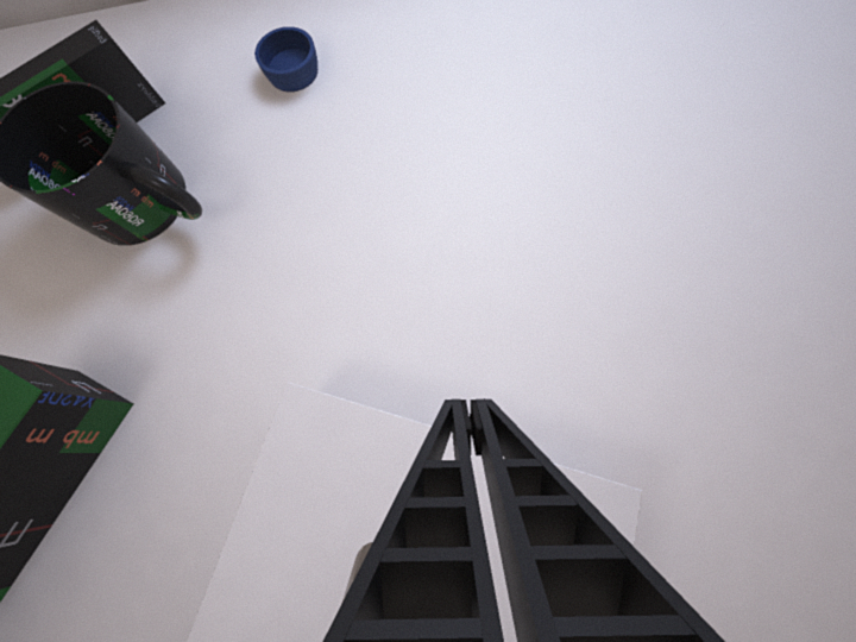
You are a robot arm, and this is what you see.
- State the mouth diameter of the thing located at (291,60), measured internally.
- 4 cm.
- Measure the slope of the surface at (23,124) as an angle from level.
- 90 deg.
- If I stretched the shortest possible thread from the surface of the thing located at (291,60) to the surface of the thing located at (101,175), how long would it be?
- 10 cm.
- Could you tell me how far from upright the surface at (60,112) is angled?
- 1 deg.
